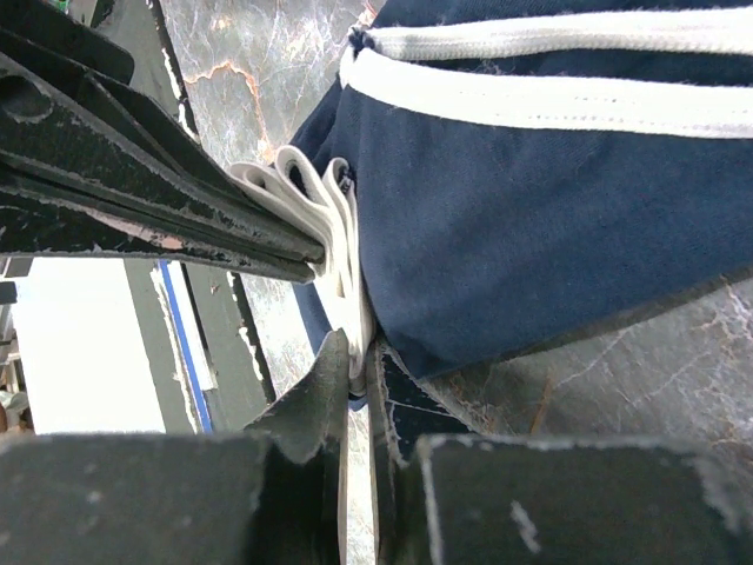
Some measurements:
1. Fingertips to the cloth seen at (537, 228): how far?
2.7 in
